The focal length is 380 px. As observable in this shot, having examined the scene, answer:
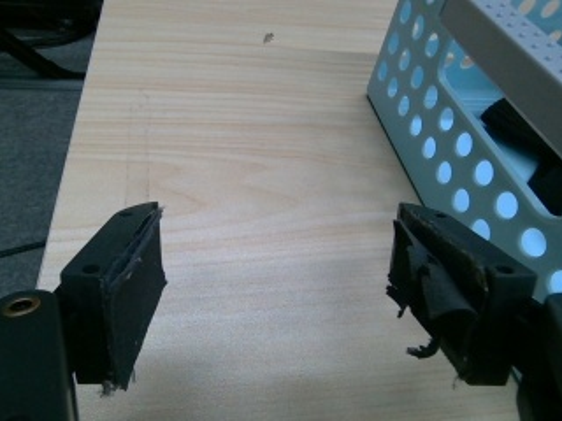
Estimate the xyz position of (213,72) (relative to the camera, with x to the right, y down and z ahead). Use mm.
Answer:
(-42, -86, 234)

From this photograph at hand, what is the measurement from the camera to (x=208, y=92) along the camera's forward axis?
221 mm

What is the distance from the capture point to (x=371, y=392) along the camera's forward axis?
0.13 meters

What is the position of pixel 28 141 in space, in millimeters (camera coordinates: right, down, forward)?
(-714, -197, 1014)

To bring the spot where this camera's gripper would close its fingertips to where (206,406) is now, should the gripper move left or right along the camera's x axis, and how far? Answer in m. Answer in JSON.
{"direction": "left", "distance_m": 0.023}

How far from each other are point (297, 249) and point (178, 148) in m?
0.08

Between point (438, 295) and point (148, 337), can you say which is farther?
point (148, 337)

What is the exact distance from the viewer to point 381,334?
148mm

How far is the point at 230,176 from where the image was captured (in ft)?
0.60

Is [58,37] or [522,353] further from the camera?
[58,37]

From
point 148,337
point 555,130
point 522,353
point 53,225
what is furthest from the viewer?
point 53,225

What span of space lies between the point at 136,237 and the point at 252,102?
6.34 inches

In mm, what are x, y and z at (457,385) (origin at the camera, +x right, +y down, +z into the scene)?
(63, 63, 142)

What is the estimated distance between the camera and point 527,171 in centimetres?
21.2

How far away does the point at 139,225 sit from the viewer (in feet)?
0.27

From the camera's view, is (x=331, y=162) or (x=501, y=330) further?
(x=331, y=162)

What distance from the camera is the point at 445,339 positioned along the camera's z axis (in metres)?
0.08

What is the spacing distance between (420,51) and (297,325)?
13.8cm

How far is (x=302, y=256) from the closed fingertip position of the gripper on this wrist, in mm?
51

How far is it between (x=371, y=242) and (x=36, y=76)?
4.546ft

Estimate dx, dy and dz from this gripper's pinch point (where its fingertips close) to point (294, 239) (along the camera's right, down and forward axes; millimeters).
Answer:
(6, 5, 53)

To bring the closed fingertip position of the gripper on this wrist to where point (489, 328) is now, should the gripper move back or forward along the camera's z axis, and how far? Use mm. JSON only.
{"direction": "back", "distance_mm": 39}

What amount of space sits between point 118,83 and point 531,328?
218 millimetres

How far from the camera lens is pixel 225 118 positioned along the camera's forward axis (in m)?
0.21

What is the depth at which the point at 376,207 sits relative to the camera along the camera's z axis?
7.42 inches

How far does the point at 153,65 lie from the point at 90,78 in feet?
0.12

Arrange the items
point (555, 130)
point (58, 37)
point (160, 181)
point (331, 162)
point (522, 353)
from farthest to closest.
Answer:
point (58, 37) > point (331, 162) > point (160, 181) > point (555, 130) > point (522, 353)
